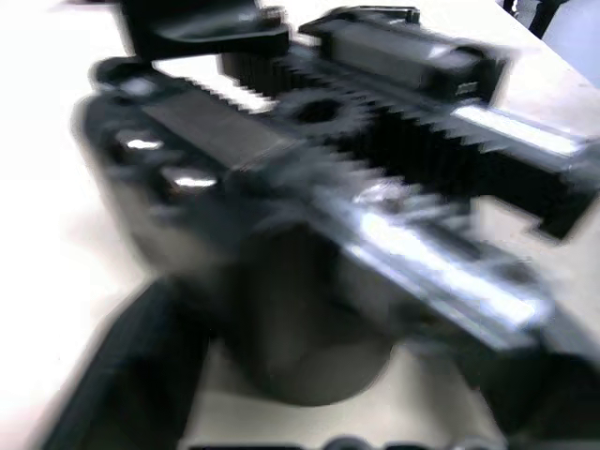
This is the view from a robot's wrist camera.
What's the camera depth reading for the point at (43, 404) (centimetres)? No need to be exact. Digits only.
8
What depth would a depth sensor at the camera report for the point at (488, 355) (centimetres)? No need to be exact. Digits only.
6
How far is the point at (547, 87) from me, looking through this camera (centimetres)? No need to be exact. Digits only.
20
How far is the point at (488, 355) away from the point at (194, 177) (centimetres)? No need to be exact. Digits only.
6
Which has the larger depth value, the point at (183, 121) or the point at (76, 310)?
point at (76, 310)
what depth is the point at (126, 374) at
Report lengths in centimetres. No need to be exact. Digits only.
6
please estimate depth for the point at (194, 177)
Report lengths in centimetres. No need to be exact. Digits only.
6
